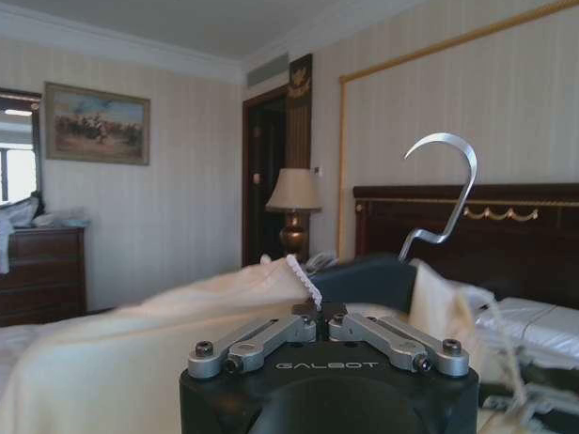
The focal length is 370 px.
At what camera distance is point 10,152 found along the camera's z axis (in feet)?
9.437

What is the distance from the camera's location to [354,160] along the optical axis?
105.04 inches

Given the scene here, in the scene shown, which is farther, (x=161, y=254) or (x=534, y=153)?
(x=161, y=254)

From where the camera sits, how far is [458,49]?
79.32 inches

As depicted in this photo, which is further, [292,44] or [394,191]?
[292,44]

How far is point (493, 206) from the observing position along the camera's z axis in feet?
5.968

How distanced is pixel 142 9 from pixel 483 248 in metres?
2.912

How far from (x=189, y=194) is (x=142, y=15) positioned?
1594mm

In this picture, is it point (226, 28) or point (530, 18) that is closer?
point (530, 18)

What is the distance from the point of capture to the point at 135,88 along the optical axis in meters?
3.411

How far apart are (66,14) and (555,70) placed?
3.334m

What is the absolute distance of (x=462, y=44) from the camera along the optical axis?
199.0cm

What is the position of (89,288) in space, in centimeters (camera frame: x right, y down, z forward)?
(-176.2, 63.7, 327.0)

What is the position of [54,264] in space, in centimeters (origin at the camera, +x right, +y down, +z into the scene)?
(-170.8, 34.7, 270.4)

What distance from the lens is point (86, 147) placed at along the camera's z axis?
3199 millimetres

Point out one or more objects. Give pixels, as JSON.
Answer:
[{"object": "hook", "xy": [472, 171]}, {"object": "hanger", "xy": [369, 275]}]

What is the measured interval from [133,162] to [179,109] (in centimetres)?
69.2

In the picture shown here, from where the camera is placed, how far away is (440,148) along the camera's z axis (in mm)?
2117
